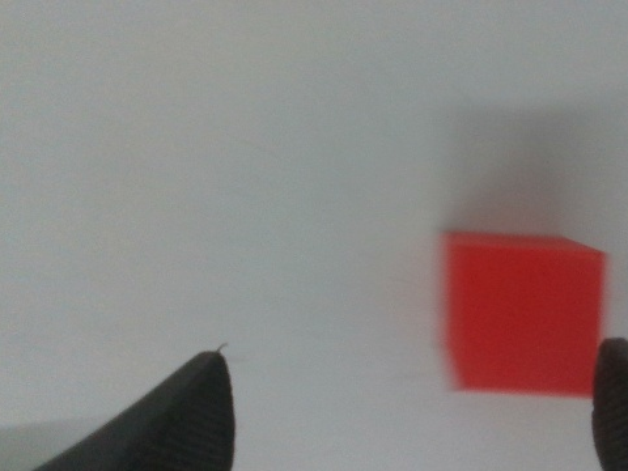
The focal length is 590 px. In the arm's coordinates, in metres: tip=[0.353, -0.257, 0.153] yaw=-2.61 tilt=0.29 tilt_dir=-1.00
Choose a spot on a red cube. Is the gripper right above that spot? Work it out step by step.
Red cube: pixel (522, 280)
Spot straight below the gripper: (414, 276)
Error right in the image ≈ 0.038 m
Error up in the image ≈ 0.005 m
Image right, in the arm's axes = (cos(yaw), sin(yaw)) = (cos(-2.61), sin(-2.61)) = (-0.862, -0.507)
Image up, in the arm's axes = (-sin(yaw), cos(yaw)) = (0.507, -0.862)
Move = error right × image right + error up × image up = 0.038 × (-0.862, -0.507) + 0.005 × (0.507, -0.862) = (-0.030, -0.024) m
New position = tip + move = (0.353, -0.257) + (-0.030, -0.024) = (0.323, -0.281) m
Length of the move = √((-0.030)² + (-0.024)²) = 0.038 m
Lined up (within 0.02 m)? 0.038 ≥ 0.02, so no
